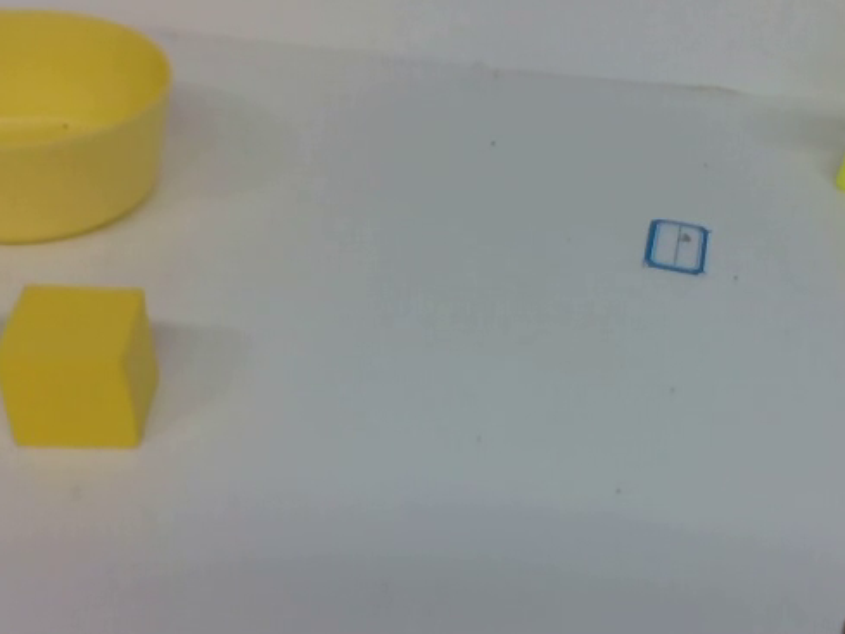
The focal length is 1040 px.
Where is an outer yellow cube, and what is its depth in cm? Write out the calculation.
Location: (76, 367)
Edges: (76, 287), (76, 446)
Size in the image = 446 − 287 = 159 px
True size ≈ 4.9 cm
Distance from the camera = focal length × true size ÷ size in the image = 1040 × 4.9 ÷ 159 = 32.1 cm
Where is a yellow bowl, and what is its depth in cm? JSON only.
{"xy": [61, 94], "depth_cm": 46.5}
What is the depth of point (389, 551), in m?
0.312
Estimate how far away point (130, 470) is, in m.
0.325
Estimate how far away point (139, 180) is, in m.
0.422
